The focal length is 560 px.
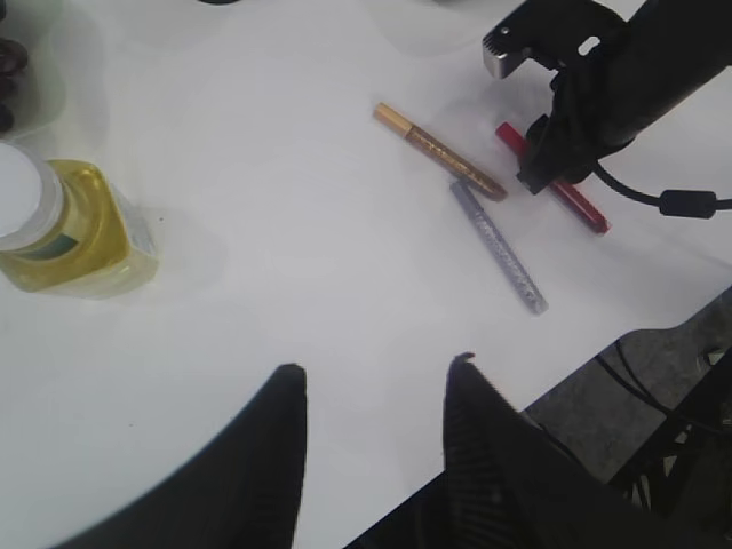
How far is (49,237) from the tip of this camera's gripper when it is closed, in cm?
17.6

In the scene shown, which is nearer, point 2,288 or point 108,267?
point 108,267

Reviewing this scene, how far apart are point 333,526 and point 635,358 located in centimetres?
103.7

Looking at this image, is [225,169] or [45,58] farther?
[225,169]

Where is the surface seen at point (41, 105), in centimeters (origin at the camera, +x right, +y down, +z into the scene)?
(-20.8, -9.6, 36.4)

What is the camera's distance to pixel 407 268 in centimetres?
45.1

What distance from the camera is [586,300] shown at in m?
0.483

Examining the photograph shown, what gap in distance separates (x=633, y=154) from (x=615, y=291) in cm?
12.4

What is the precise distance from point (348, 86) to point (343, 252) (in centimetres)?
13.5

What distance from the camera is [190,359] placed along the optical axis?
0.409 metres

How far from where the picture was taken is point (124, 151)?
414mm

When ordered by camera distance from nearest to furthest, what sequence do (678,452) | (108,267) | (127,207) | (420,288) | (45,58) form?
(108,267) → (127,207) → (45,58) → (420,288) → (678,452)

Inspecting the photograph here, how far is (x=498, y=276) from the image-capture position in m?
0.468

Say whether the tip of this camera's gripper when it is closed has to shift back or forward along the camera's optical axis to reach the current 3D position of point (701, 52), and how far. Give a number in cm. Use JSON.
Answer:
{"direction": "forward", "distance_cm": 15.2}

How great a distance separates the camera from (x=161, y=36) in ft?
1.403

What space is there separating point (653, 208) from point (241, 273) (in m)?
0.364

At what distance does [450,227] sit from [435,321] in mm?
79

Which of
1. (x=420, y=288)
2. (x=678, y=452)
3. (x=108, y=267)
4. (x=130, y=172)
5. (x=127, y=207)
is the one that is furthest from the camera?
(x=678, y=452)

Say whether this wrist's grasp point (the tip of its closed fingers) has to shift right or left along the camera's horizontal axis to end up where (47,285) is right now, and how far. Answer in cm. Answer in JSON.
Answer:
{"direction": "left", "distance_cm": 15.7}

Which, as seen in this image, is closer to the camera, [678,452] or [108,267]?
[108,267]

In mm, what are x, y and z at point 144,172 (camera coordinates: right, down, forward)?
(-163, -62, 415)

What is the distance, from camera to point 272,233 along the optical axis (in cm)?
43.1

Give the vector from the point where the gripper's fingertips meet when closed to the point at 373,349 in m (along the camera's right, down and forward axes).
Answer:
(0.003, 0.041, 0.319)

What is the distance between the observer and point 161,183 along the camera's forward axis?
41.7 centimetres

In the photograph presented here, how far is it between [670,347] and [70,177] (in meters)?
1.318

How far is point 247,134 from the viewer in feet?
1.426

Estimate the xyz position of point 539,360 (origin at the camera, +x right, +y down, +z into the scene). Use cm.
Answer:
(14.3, 8.7, 46.8)
